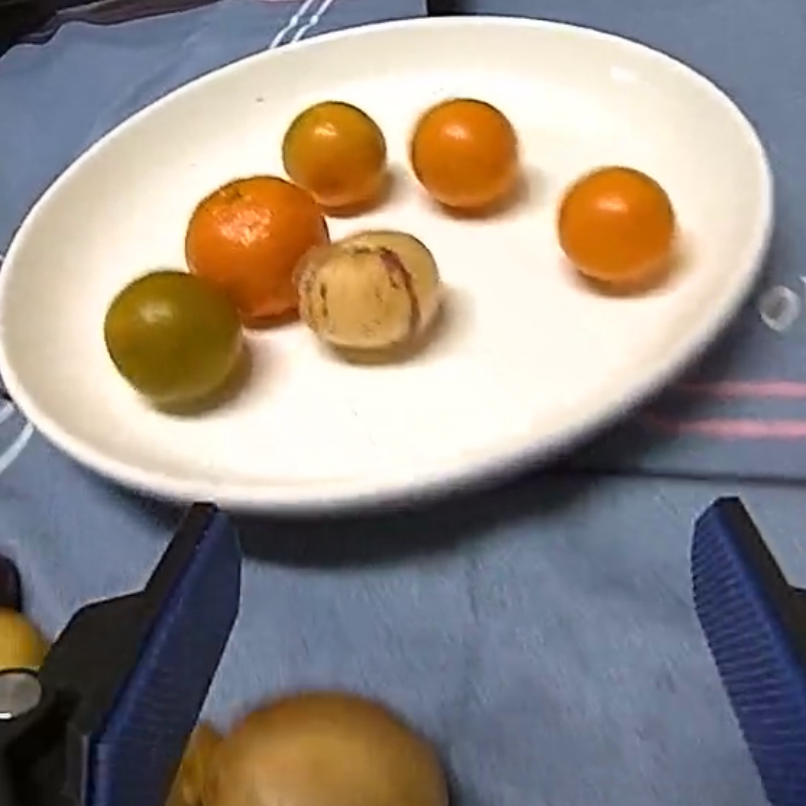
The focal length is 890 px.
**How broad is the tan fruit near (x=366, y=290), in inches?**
1.6

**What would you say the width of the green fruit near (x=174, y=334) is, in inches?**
1.5

